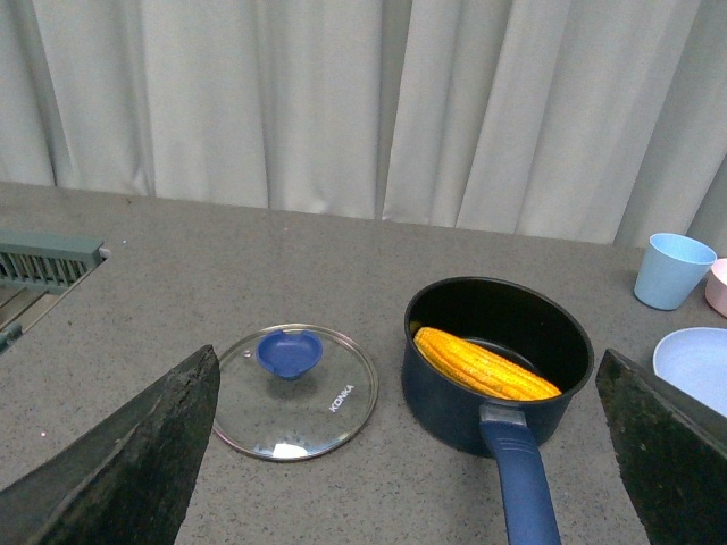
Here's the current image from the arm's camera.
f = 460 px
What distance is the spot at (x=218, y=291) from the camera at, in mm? 581 mm
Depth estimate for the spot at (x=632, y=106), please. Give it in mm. 624 mm
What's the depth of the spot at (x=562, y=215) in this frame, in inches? 29 in
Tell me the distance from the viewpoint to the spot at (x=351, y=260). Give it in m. 0.66 m
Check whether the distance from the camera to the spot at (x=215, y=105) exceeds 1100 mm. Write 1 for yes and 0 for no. 0
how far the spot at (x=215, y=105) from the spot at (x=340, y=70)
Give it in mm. 202 mm
